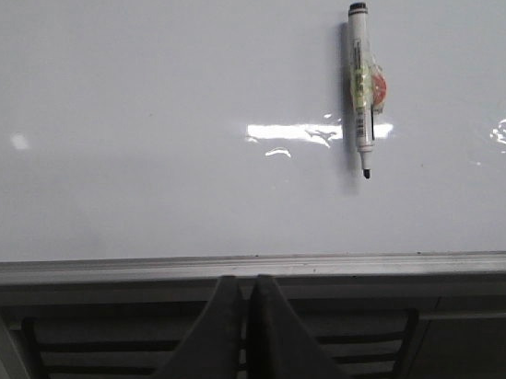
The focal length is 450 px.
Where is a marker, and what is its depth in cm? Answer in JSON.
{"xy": [359, 54], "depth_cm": 34.8}
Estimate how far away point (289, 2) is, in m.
0.363
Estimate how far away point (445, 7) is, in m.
0.370
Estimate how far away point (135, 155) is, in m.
0.365
